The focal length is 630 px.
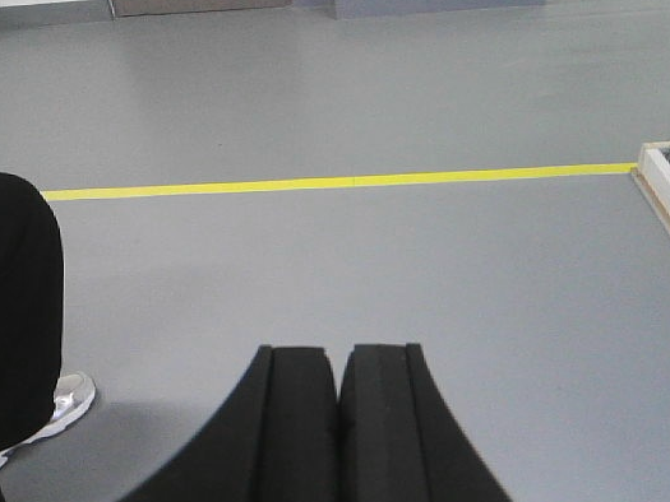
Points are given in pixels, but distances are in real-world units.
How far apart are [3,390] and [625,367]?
109.0cm

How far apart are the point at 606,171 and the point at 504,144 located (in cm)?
30.3

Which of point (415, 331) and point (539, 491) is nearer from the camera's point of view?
point (539, 491)

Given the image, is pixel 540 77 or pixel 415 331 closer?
pixel 415 331

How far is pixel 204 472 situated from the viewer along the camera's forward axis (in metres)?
0.094

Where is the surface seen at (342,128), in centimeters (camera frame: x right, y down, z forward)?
(2.5, -40.7, 206.9)

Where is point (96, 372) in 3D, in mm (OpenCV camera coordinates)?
(-491, 250, 1321)

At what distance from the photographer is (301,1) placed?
10.178 ft

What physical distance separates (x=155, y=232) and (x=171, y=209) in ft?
0.348

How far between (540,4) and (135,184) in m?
1.998

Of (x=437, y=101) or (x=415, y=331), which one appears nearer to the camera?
(x=415, y=331)

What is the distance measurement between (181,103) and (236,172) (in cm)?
60.0

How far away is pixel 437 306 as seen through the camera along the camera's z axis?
1374 millimetres

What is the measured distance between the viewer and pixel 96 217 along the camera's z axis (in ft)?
5.843

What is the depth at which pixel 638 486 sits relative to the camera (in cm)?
101.6

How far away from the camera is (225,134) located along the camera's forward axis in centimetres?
211.5

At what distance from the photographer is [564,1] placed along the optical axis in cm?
280.2

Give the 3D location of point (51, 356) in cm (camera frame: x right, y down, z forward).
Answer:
(-48.8, 18.1, 110.5)

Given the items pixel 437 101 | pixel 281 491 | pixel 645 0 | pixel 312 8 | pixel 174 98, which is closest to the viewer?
pixel 281 491

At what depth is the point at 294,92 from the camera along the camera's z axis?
7.642 feet

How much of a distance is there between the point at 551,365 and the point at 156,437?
29.67 inches

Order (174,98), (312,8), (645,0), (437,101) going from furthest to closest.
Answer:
1. (312,8)
2. (645,0)
3. (174,98)
4. (437,101)

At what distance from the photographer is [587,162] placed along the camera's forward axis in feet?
5.798
